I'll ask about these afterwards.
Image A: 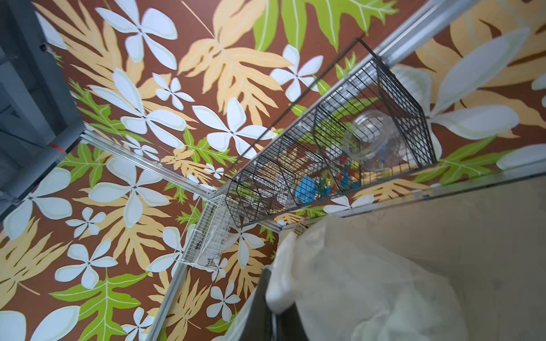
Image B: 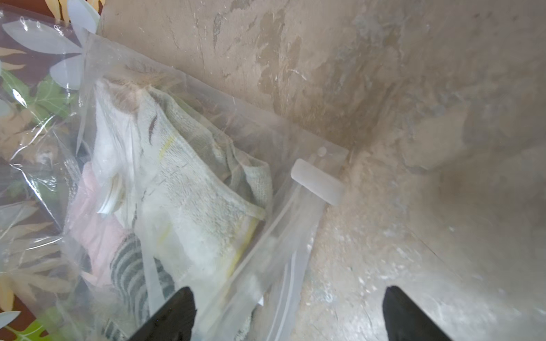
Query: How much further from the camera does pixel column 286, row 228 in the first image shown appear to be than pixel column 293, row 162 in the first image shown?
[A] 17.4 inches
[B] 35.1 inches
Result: A
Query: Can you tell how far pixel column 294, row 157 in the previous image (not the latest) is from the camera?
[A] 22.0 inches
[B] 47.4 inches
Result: A
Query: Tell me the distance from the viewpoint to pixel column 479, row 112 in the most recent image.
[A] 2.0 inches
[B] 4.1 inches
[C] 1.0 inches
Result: B
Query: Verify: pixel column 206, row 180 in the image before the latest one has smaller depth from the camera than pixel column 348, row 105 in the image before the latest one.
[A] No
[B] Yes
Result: A
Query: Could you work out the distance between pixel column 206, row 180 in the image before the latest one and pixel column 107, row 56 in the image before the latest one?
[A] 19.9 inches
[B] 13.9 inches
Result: A
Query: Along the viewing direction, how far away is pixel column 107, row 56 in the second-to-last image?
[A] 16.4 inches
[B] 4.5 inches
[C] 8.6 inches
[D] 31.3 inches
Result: A
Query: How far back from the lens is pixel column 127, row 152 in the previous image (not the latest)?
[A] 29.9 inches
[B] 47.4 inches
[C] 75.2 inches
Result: A
